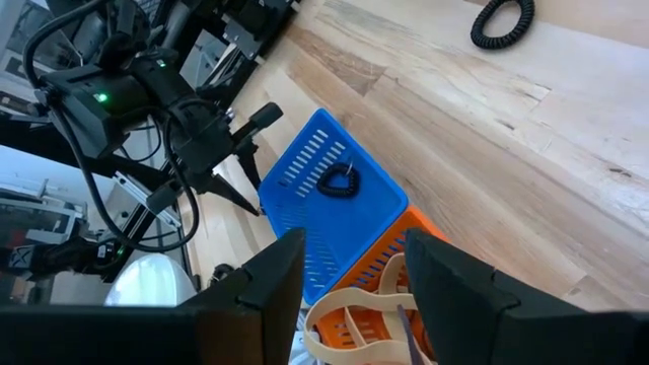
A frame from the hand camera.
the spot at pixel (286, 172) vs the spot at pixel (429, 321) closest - the spot at pixel (429, 321)
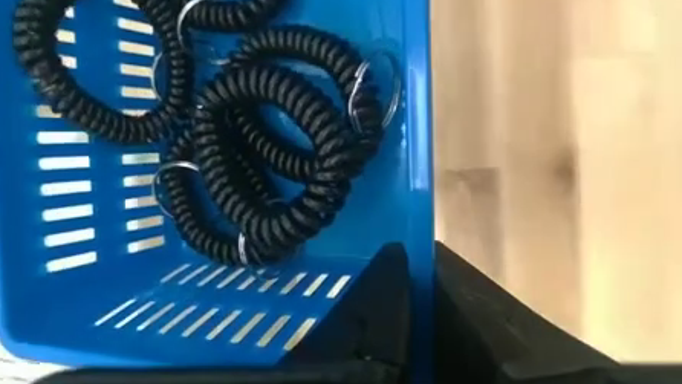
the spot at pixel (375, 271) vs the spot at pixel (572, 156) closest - the spot at pixel (375, 271)
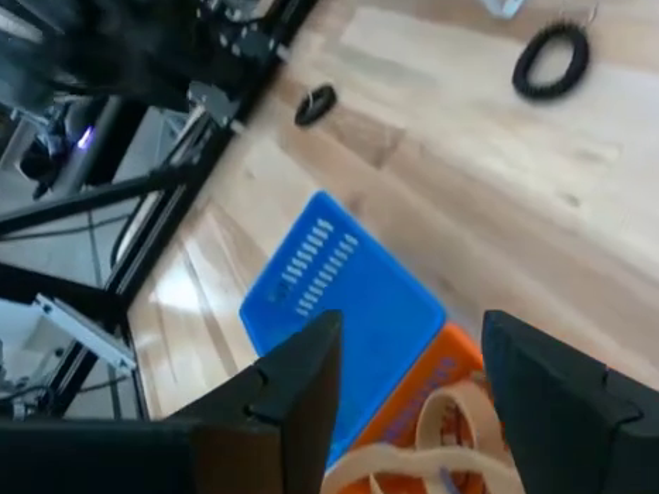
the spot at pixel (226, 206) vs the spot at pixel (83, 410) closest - the spot at pixel (226, 206)
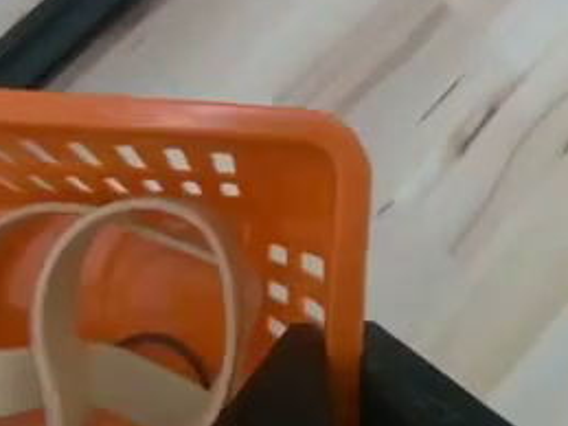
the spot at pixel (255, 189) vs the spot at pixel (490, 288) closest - the spot at pixel (255, 189)
